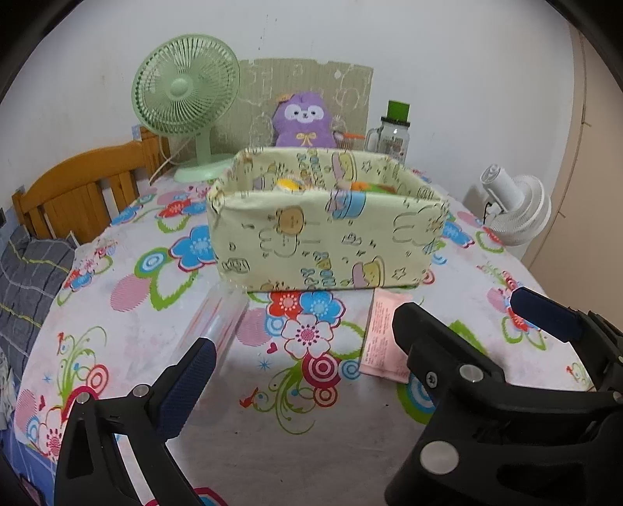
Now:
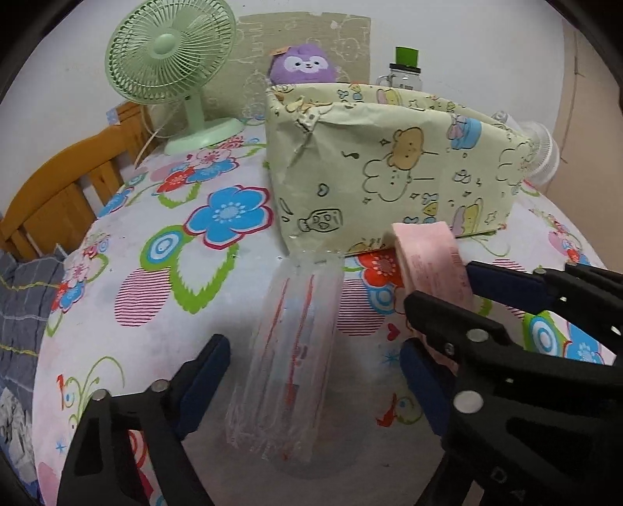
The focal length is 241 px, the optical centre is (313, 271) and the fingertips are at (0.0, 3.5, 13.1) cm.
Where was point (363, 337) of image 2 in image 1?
[250, 346]
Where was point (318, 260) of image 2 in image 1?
[230, 291]
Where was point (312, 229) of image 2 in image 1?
[232, 270]
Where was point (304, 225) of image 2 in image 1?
[226, 267]
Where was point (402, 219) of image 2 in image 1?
[298, 270]
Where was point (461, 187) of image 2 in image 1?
[352, 247]
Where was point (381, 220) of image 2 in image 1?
[280, 269]
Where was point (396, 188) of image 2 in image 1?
[288, 247]
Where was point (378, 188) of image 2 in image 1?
[273, 247]
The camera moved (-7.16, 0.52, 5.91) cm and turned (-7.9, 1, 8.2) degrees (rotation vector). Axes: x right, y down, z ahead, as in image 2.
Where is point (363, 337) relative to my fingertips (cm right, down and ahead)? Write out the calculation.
Match in image 1: (250, 346)
Lens distortion: small
With the camera's turn undone = (250, 346) rotated by (7.9, -1, -8.2) degrees = (256, 319)
Shift in x = 256 - 363 = -107 px
Pixels from centre = 256 - 313 = -57 px
Depth = (focal length * move right - pixels from centre * move ahead) / shift = (241 * (-7.16) - (-57) * 5.91) / (-107) = (-1725.56 - (-336.87)) / (-107) = -1388.69 / (-107) = 13.0 cm
Right of the camera ≈ 2.8 cm
Down from the camera ≈ 3.7 cm
From the fingertips = (right, down, depth) - fingertips = (2.8, 3.7, 13.0) - (0.0, 3.5, 13.1) = (2.8, 0.2, -0.1) cm
Between the fingers? maybe
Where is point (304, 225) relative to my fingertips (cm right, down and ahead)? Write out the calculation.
Match in image 1: (226, 267)
Lens distortion: too large to triangulate
Depth ≈ 12.5 cm
Right of the camera = (x - centre x) * depth / focal length = (304 - 313) * 12.5 / 241 = -0.5 cm
Down from the camera = (y - centre y) * depth / focal length = (225 - 271) * 12.5 / 241 = -2.4 cm
From the fingertips = (right, down, depth) - fingertips = (-0.5, -2.4, 12.5) - (0.0, 3.5, 13.1) = (-0.5, -5.9, -0.6) cm
Between the fingers? no
